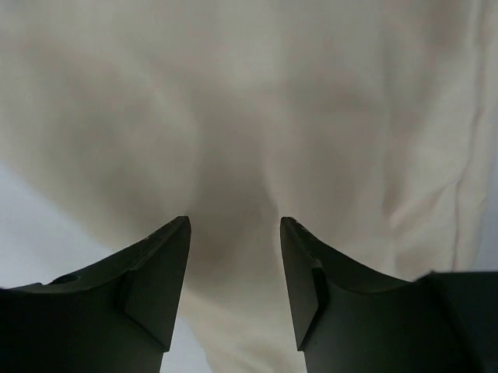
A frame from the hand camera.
Relative to the end effector, the cloth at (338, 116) falls on the right.
Looking down the gripper's axis, the fingertips are behind the cloth by 1.9 in.
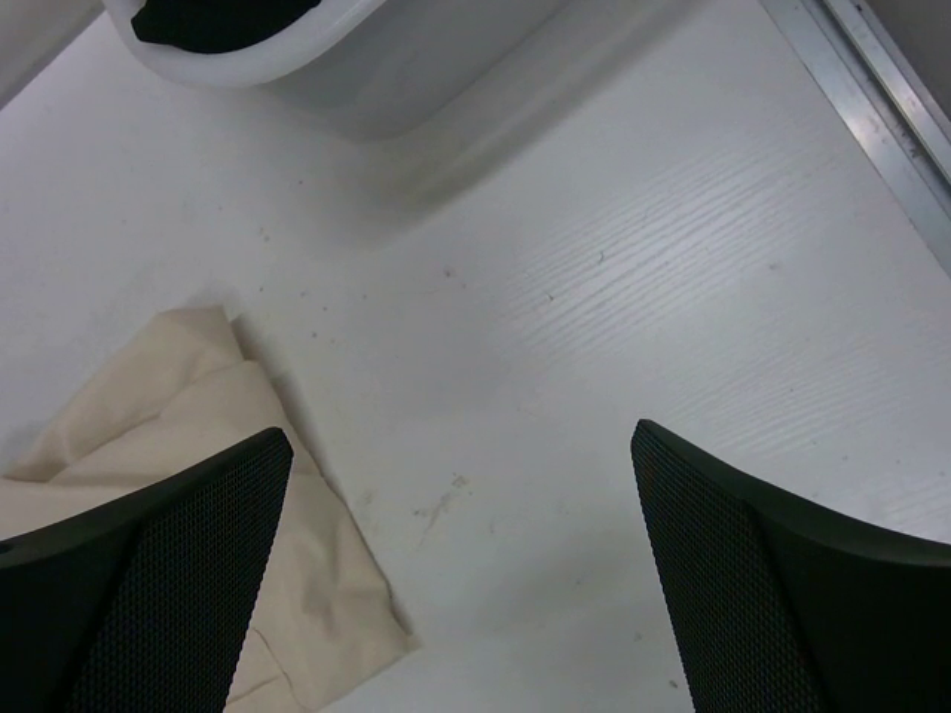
Relative to the end effector, the cloth at (193, 25) falls on the left.
Looking down the gripper's axis, the fingertips are behind the cloth at (193, 25) by 7.6 in.
